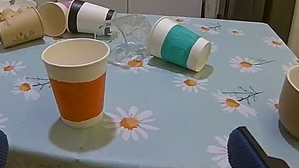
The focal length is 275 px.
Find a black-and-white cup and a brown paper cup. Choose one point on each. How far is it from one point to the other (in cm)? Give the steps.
Black-and-white cup: at (91, 17), depth ≈ 55.5 cm
Brown paper cup: at (21, 31), depth ≈ 52.0 cm
Difference in the image plane ≈ 14.0 cm
Depth difference = 55.5 - 52.0 = 3.5 cm
Total distance = √(difference in the image plane² + depth difference²) = √(14.0² + 3.5²) = 14.4 cm
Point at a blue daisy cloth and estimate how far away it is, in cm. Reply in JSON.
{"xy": [181, 111], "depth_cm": 34.7}
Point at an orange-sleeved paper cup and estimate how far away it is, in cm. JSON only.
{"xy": [77, 87], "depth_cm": 28.9}
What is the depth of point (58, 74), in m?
0.283
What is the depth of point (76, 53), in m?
0.327
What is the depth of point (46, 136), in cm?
30.6
